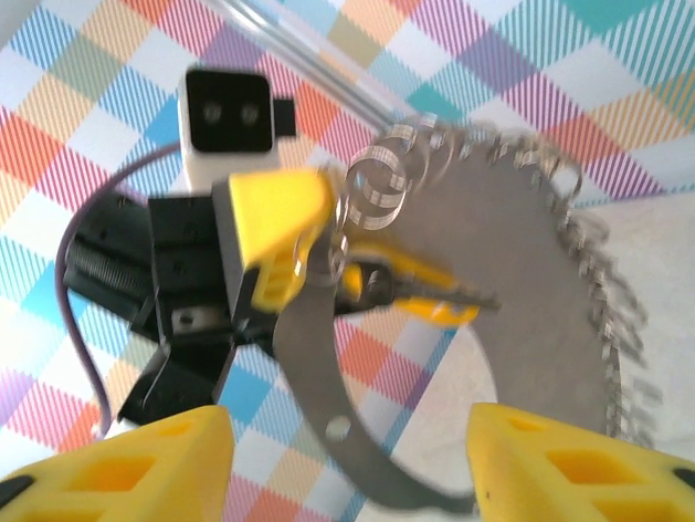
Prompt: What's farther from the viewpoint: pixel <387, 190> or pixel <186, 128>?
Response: pixel <186, 128>

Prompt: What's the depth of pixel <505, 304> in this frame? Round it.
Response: 6 in

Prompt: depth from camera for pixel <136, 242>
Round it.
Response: 10 in

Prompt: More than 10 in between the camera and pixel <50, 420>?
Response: yes

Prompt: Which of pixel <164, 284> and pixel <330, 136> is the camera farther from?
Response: pixel <330, 136>

